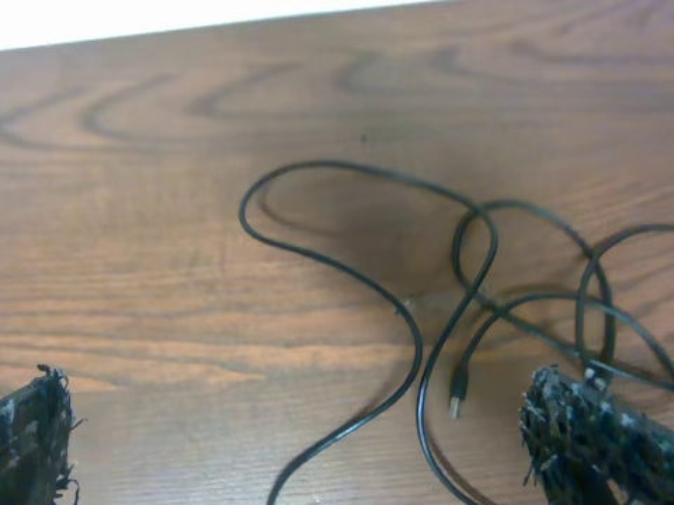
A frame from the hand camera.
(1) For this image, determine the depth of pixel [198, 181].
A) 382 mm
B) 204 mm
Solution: A)
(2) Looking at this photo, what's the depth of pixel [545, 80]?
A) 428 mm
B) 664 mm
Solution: A)
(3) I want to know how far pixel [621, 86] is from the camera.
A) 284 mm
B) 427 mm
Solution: B)
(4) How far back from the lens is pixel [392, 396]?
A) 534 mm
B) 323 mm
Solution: B)
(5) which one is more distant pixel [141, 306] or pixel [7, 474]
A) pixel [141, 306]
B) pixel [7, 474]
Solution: A)
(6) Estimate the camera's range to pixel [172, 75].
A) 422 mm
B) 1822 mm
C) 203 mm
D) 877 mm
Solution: A)
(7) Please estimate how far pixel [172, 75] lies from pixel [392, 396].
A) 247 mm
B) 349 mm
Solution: B)
